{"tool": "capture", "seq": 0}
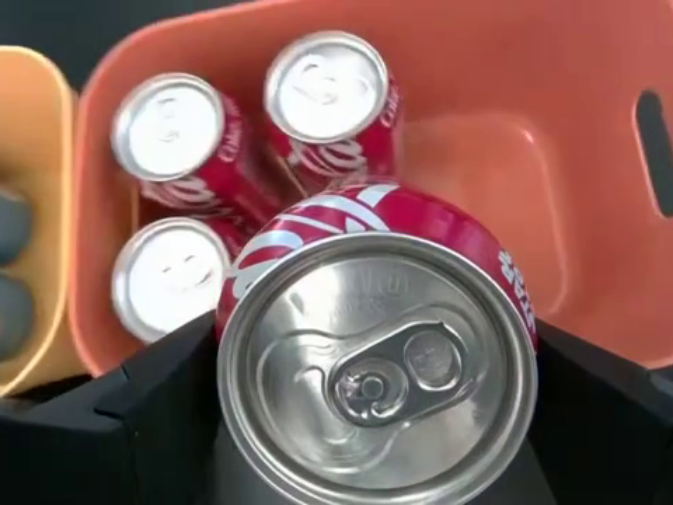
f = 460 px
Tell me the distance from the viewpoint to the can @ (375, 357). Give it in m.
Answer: I'd say 0.083m.
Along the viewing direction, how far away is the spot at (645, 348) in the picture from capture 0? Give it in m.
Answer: Approximately 0.188m.
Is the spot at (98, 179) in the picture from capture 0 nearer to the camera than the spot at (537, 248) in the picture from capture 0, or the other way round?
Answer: Should be the spot at (98, 179) in the picture from capture 0.
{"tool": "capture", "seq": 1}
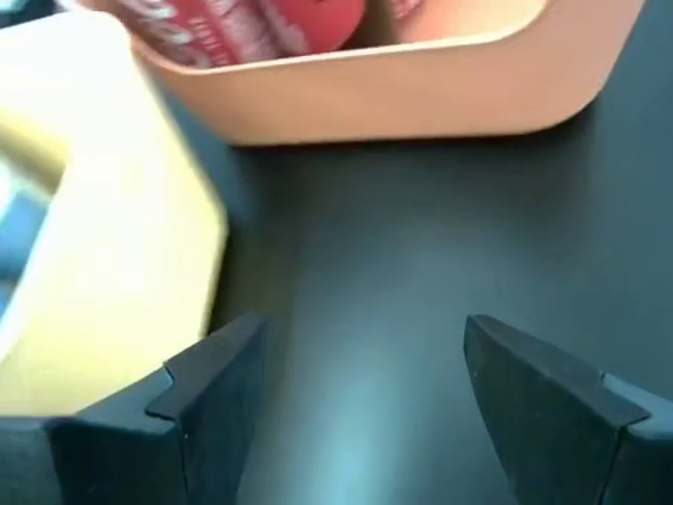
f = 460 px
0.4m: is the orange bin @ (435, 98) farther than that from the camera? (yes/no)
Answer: no
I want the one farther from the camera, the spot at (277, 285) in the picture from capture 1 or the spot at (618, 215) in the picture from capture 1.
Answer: That would be the spot at (277, 285) in the picture from capture 1.
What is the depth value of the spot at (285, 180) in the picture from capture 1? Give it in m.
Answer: 0.272m or so.
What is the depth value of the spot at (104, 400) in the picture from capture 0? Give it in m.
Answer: 0.063m, roughly.
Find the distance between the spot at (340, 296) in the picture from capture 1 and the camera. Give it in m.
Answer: It's 0.227m away.
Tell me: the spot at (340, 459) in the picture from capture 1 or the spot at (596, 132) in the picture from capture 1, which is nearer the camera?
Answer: That would be the spot at (340, 459) in the picture from capture 1.
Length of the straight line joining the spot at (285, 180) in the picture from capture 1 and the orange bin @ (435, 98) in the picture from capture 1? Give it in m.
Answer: It's about 0.102m.
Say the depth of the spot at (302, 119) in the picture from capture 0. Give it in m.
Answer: Around 0.199m.
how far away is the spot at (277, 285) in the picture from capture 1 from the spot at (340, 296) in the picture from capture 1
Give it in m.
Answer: Approximately 0.036m.
